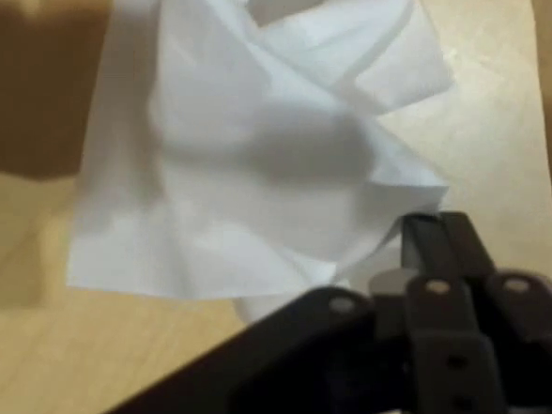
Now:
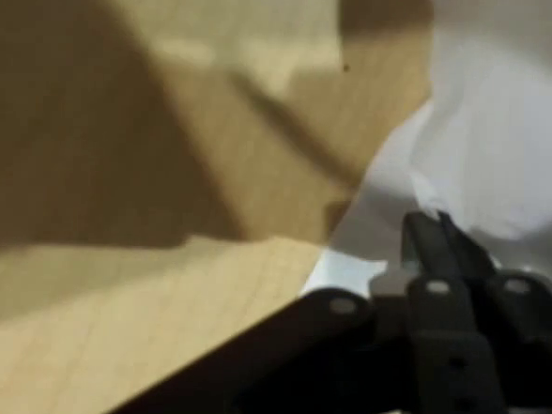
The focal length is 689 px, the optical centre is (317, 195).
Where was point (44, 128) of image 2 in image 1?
[65, 155]
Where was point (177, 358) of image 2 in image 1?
[117, 341]
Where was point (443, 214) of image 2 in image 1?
moved
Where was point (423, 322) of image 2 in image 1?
on the gripper
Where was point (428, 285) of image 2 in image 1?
on the gripper
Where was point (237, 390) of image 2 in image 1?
on the gripper
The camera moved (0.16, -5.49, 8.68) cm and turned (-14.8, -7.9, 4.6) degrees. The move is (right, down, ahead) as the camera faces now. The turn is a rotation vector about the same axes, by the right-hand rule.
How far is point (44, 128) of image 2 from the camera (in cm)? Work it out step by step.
Same point in image 1: (65, 155)
Lens distortion: small
Corrected for the turn = (65, 155) rotated by (14.8, 7.9, -4.6) degrees = (150, -8)
Shift in y = -8 − 128 = -136 px
Pixels from centre = -8 − 195 = -203 px
Depth = (focal length × move down − pixels from centre × move ahead) / shift = (689 × (-5.49) − (-203) × 8.68) / (-136) = (-3782.61 − (-1762.04)) / (-136) = -2020.57 / (-136) = 14.9 cm
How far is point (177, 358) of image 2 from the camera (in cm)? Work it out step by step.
Same point in image 1: (117, 341)
Lens distortion: small
Corrected for the turn = (117, 341) rotated by (14.8, 7.9, -4.6) degrees = (225, 170)
Shift in y = 170 − 358 = -188 px
Pixels from centre = 170 − 195 = -25 px
Depth = (focal length × move down − pixels from centre × move ahead) / shift = (689 × (-5.49) − (-25) × 8.68) / (-188) = (-3782.61 − (-217)) / (-188) = -3565.61 / (-188) = 19.0 cm
